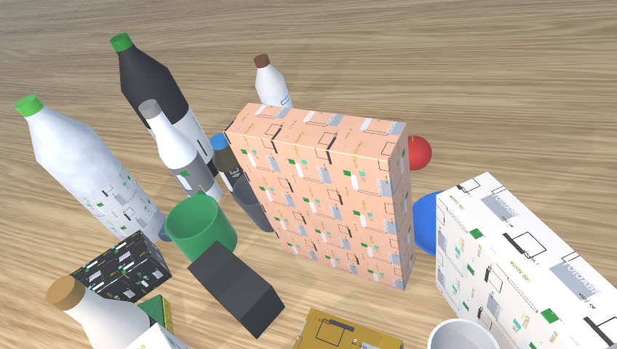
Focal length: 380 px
Distance between the bottle at (180, 153) and the point at (487, 286) please
Answer:
50cm
Depth reading at the mug at (195, 222)?
Answer:
68cm
Is the bottle at (180, 153) further back in the scene than the point at (460, 316)?
Answer:
yes
So which is further, the point at (375, 281) or the box at (332, 187)?
Answer:
the point at (375, 281)
Tell me how far it is between the point at (193, 183) and the box at (332, 187).
Answer:
35cm
Which is the closer of the two, the point at (193, 183) or the point at (487, 286)?
Answer:
the point at (487, 286)
What's the depth to the point at (66, 148)?
Answer:
54cm
